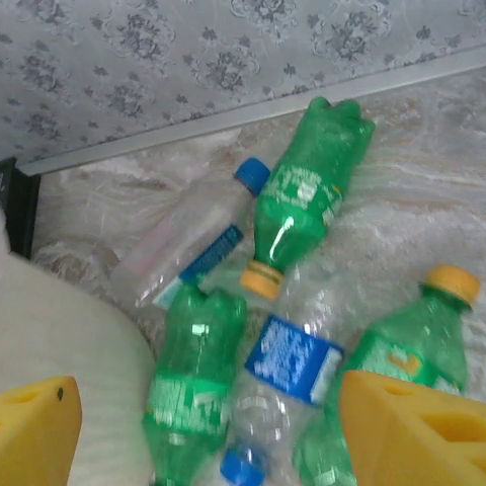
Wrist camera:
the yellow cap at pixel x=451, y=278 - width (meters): 0.017
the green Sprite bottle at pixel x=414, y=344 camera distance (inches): 8.7
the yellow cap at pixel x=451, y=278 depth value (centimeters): 23.9
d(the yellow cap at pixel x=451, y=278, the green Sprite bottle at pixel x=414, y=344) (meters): 0.051
